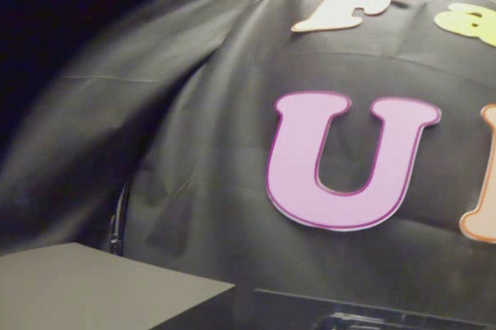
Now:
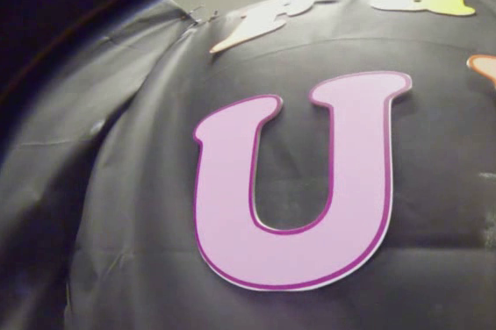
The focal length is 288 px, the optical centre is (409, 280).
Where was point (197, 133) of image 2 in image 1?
[277, 106]
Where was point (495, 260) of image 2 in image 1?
[457, 239]
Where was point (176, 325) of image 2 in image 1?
[230, 240]
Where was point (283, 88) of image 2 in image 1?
[351, 89]
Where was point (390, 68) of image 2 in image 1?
[430, 99]
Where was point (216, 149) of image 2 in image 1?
[293, 124]
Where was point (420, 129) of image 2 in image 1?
[437, 148]
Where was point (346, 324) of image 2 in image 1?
[357, 257]
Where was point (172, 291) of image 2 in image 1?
[234, 215]
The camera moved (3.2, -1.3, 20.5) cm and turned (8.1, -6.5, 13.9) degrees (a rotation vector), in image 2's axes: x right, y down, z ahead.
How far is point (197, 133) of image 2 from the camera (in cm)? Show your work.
In image 1: (277, 106)
Lens distortion: too large to triangulate
Depth by eye: about 27.6 cm
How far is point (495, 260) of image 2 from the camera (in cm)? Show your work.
In image 1: (457, 239)
Lens distortion: too large to triangulate
Depth by eye: about 29.0 cm
